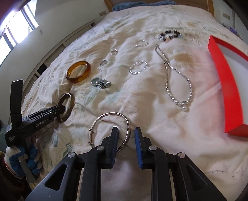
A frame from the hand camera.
[request] Which is nearer to the camera, would you say: the surface at (x=115, y=94) or the surface at (x=75, y=36)?
[reply] The surface at (x=115, y=94)
[request] Based on this photo, what's the distance between the surface at (x=76, y=43) and the surface at (x=133, y=40), in cm?
[reply] 64.4 cm
[request] What's the camera depth reading for the surface at (x=76, y=43), in cm?
[reply] 59.4 cm
[request] If I'm looking through this camera, how far away is the surface at (x=74, y=48), in cm?
[reply] 47.1 cm
[request] please estimate depth for the surface at (x=133, y=40)
In cm, please.
[reply] 25.0 cm
